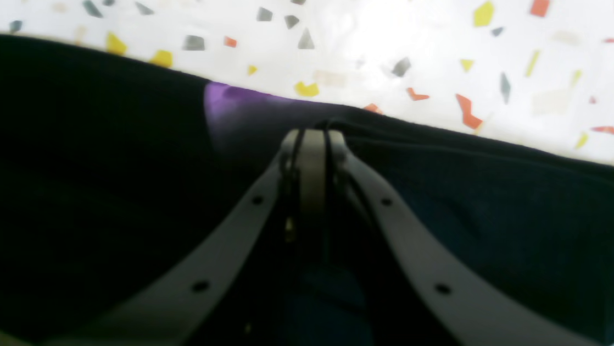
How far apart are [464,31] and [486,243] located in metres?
0.103

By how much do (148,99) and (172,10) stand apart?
0.047 meters

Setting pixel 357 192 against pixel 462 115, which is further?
pixel 462 115

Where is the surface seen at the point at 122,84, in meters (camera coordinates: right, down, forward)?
(-0.085, -0.041, 0.143)

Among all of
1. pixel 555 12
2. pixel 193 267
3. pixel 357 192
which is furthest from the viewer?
pixel 555 12

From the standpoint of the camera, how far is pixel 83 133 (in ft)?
0.470

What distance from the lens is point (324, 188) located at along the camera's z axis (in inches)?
3.74

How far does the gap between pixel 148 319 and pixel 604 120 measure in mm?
204

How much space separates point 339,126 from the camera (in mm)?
145

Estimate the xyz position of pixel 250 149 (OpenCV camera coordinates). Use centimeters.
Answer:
(-2.6, -1.1, 14.4)

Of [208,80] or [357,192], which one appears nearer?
[357,192]

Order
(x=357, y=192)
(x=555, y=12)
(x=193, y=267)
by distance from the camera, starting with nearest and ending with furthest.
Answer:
(x=193, y=267) < (x=357, y=192) < (x=555, y=12)

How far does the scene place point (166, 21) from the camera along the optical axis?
0.153 metres

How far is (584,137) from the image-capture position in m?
0.145

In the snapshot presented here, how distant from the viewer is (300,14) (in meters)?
0.147

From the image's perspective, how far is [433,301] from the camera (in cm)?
5.2

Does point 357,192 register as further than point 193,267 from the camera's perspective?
Yes

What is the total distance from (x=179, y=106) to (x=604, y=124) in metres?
0.208

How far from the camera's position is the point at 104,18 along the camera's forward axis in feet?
0.509

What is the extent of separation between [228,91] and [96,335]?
119 mm

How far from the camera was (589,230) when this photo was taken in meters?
0.138

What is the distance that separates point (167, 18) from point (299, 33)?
66 mm

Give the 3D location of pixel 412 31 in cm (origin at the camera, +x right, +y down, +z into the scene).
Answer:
(5.1, -6.8, 14.3)
